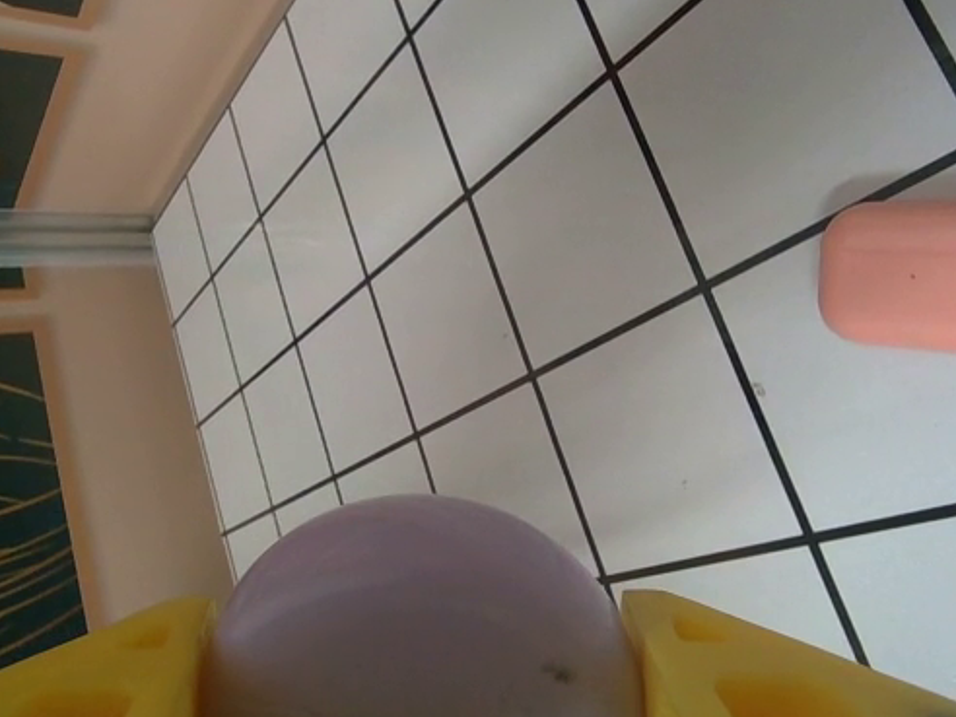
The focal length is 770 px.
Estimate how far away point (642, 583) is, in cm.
33.4
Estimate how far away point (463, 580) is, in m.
0.081
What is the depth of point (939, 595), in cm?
24.3
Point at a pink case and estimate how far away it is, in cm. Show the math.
Location: (916, 273)
Opposite edges: (922, 203), (922, 346)
Size in the image = 346 - 203 = 143 px
True size ≈ 4.2 cm
Distance from the camera = focal length * true size / size in the image = 770 * 4.2 / 143 = 22.6 cm
